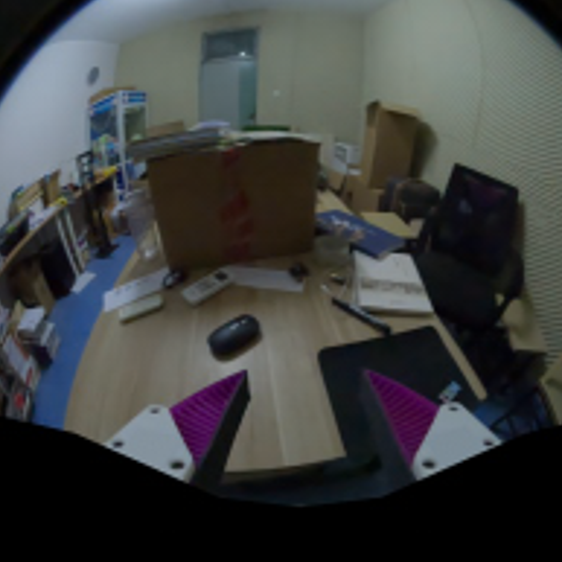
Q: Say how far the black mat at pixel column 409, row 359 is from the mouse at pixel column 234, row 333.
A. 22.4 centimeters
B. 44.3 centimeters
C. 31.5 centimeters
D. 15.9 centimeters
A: C. 31.5 centimeters
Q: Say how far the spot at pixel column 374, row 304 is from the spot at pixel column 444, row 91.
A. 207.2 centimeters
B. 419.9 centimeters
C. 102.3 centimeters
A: A. 207.2 centimeters
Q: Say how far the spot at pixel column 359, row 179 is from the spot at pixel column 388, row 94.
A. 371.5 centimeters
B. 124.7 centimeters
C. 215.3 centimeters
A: B. 124.7 centimeters
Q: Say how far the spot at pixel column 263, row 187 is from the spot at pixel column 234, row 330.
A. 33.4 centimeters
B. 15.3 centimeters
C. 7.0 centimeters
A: A. 33.4 centimeters
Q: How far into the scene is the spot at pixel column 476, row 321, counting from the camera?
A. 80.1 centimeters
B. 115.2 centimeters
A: A. 80.1 centimeters
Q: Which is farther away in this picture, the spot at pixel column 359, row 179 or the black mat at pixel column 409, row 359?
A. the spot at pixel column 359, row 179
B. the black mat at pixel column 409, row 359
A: A. the spot at pixel column 359, row 179
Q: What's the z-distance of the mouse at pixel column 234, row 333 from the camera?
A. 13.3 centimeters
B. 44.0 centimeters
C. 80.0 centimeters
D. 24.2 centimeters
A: B. 44.0 centimeters
